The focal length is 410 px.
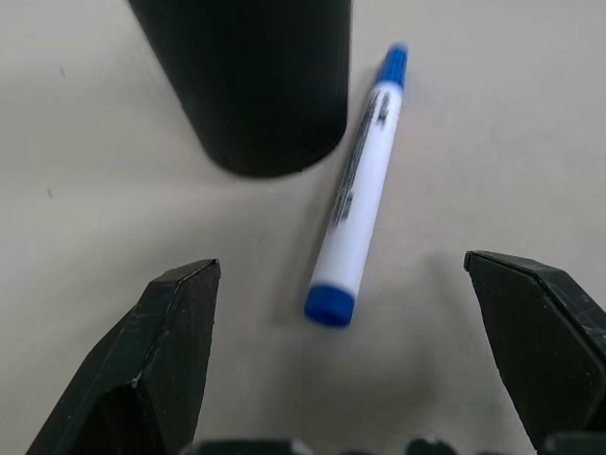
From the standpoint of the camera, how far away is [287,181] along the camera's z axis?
145mm

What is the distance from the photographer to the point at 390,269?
0.395 feet

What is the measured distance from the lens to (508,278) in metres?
0.086

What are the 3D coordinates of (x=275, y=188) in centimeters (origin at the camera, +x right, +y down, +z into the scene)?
(-1.0, -1.3, 14.4)

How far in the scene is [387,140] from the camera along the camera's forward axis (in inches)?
5.48

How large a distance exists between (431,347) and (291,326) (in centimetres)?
3.7

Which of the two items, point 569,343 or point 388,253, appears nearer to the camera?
point 569,343

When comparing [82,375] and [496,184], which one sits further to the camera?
[496,184]

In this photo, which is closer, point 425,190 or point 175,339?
point 175,339

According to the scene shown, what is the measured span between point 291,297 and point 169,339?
0.054 metres

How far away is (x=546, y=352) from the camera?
0.235ft

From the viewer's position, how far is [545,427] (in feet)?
0.236

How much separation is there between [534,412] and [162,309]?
70mm

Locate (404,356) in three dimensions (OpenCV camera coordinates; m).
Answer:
(0.026, 0.033, 0.104)

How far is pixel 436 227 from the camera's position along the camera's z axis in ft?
0.419

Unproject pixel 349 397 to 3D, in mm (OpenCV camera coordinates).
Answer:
(11, 41, 100)

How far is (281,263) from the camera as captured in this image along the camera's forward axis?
12.5 cm

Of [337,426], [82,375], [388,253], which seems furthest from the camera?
[388,253]

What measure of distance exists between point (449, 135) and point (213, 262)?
0.101m

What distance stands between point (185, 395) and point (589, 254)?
0.377ft

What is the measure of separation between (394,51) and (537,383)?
135 mm

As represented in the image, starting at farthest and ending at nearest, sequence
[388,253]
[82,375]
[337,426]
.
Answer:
[388,253], [337,426], [82,375]

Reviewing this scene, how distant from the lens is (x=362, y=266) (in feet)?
0.374
